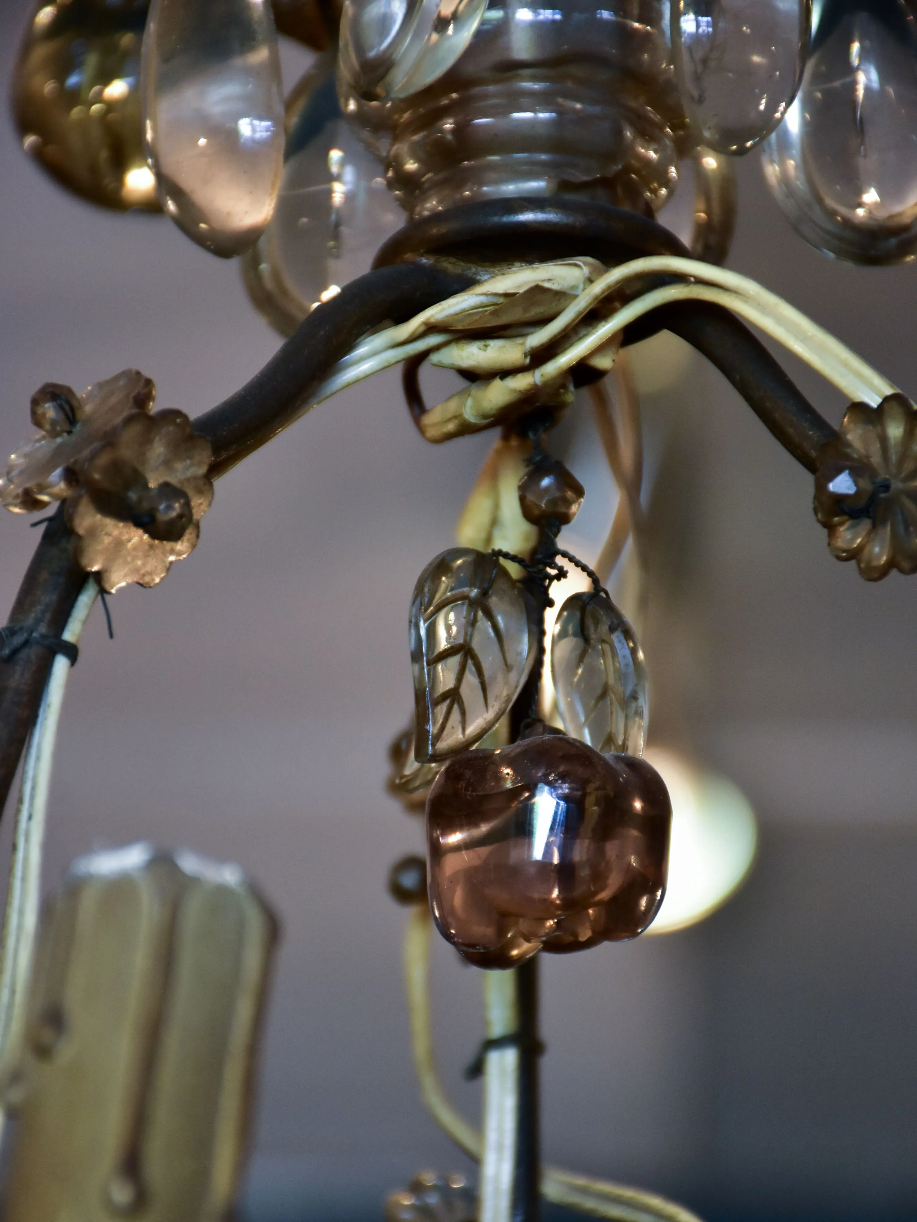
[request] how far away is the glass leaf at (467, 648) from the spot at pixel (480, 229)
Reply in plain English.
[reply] About 6.1cm apart.
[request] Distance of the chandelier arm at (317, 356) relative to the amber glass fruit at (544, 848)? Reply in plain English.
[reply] I get 7.4cm.
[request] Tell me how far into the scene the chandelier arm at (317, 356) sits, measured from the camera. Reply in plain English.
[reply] Depth: 29.6cm.
